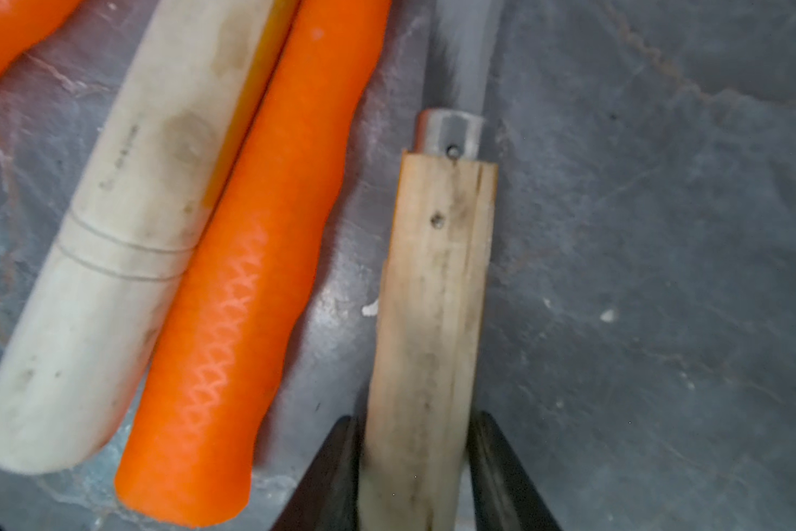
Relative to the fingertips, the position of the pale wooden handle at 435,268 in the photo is higher.
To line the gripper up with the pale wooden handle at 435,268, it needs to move 3 millimeters to the right.
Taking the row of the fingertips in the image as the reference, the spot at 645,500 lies below it.
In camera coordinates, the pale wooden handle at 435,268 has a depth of 73 millimeters.
